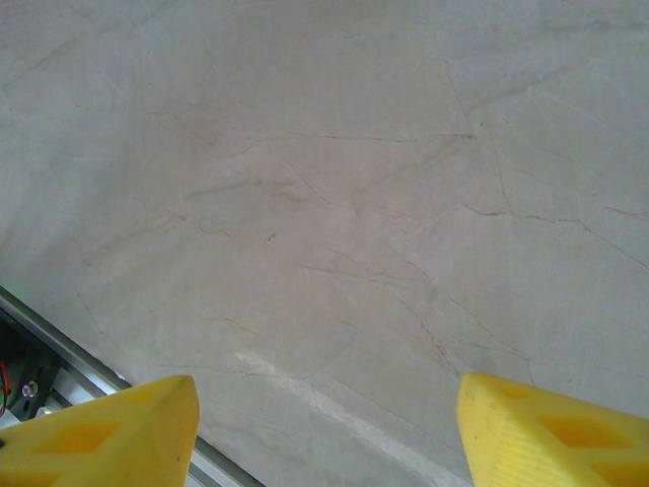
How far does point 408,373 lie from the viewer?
256 millimetres

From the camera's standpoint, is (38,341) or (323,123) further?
(38,341)

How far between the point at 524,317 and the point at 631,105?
0.137 m

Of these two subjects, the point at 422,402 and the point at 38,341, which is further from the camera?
the point at 38,341

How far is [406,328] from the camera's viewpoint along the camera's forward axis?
10.26 inches

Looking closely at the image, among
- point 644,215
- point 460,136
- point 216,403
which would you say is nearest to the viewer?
point 644,215

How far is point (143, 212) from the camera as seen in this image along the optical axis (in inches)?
14.22

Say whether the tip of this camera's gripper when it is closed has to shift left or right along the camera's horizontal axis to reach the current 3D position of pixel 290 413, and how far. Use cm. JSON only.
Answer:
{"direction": "left", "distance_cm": 2.2}

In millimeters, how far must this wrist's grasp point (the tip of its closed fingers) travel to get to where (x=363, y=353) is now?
182

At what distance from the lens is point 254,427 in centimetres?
29.2

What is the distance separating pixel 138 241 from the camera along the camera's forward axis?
359mm

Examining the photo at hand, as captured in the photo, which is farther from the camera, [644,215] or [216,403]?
[216,403]

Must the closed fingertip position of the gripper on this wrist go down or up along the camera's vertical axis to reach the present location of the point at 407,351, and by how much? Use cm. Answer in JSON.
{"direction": "down", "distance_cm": 3.4}

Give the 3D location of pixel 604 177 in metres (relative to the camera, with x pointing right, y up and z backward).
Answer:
(0.166, 0.039, -0.229)

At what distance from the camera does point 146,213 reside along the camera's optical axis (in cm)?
35.9

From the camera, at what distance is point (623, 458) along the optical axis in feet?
0.188

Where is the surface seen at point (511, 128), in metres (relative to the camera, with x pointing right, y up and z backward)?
(0.122, 0.074, -0.252)

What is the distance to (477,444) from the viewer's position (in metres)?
0.083

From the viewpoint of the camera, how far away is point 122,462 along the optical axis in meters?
0.061

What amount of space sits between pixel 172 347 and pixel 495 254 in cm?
25.8

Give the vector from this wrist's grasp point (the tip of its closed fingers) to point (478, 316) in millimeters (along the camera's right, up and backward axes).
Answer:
(96, -9, -152)

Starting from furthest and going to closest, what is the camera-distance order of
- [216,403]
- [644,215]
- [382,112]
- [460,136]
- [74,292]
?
[74,292] → [216,403] → [382,112] → [460,136] → [644,215]

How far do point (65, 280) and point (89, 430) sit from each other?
0.381m

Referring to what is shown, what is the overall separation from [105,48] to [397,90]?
0.321 metres

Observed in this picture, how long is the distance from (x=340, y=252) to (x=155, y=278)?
170 millimetres

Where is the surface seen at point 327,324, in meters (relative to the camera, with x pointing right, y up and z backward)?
(0.005, -0.056, -0.281)

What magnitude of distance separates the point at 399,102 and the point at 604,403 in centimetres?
22.2
